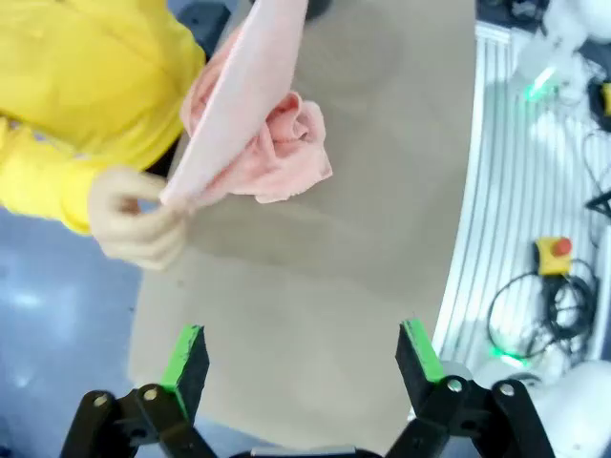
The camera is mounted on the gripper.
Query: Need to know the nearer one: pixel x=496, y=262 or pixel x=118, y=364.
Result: pixel x=496, y=262
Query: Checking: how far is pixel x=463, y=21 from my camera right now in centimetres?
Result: 63.7 cm
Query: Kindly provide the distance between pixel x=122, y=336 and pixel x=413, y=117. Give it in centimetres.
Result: 179.7 cm
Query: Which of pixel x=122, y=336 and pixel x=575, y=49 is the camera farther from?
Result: pixel x=122, y=336
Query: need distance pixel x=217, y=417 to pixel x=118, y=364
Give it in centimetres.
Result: 140.9 cm
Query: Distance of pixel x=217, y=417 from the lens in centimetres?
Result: 62.8 cm
